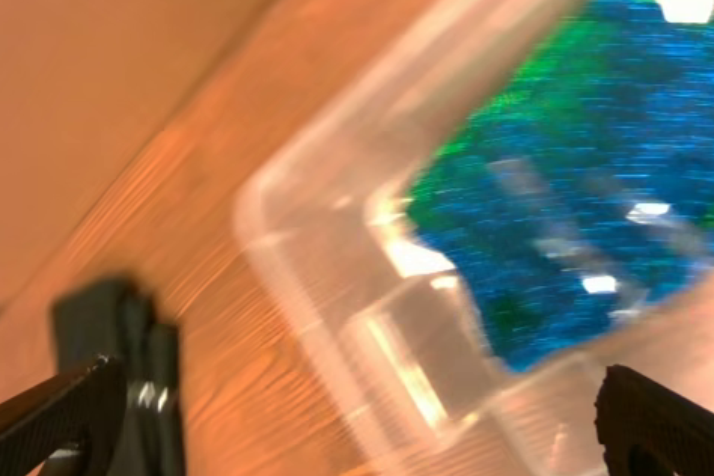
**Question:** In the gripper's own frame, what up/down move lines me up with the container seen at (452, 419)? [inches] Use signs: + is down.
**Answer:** 9

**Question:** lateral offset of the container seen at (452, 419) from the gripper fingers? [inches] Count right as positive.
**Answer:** 3

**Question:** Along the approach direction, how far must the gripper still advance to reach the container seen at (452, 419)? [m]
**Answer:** 0.19

